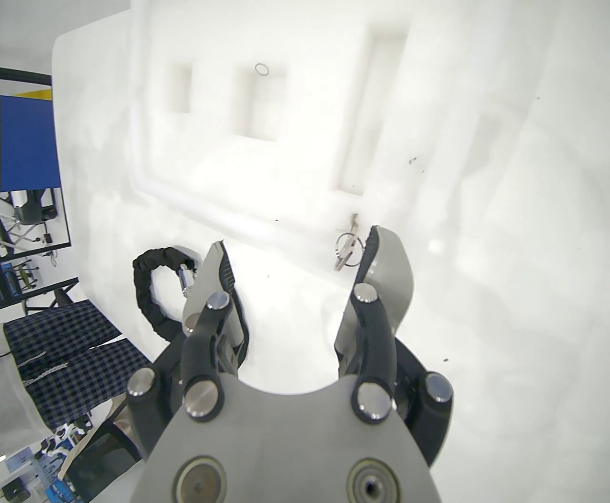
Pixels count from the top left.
Q: how far away is the spot at pixel x=382, y=119 from the camera in this shot
1. 2.7 inches 2. 5.2 inches
A: 2. 5.2 inches
Q: how far away is the spot at pixel x=420, y=398 from the camera in this shot
1. 5.4 inches 2. 11.0 inches 3. 2.7 inches
A: 3. 2.7 inches
Q: how far away is the spot at pixel x=314, y=171 from the camera in this shot
1. 6.3 inches 2. 9.3 inches
A: 1. 6.3 inches
Q: how far away is the spot at pixel x=140, y=392 from the camera in this shot
1. 4.8 inches 2. 2.7 inches
A: 2. 2.7 inches
Q: how far away is the spot at pixel x=67, y=117 from the camera in this shot
1. 9.2 inches 2. 15.9 inches
A: 2. 15.9 inches
Q: how far away is the spot at pixel x=264, y=174 from the camera in this shot
1. 4.0 inches 2. 2.3 inches 3. 7.1 inches
A: 3. 7.1 inches
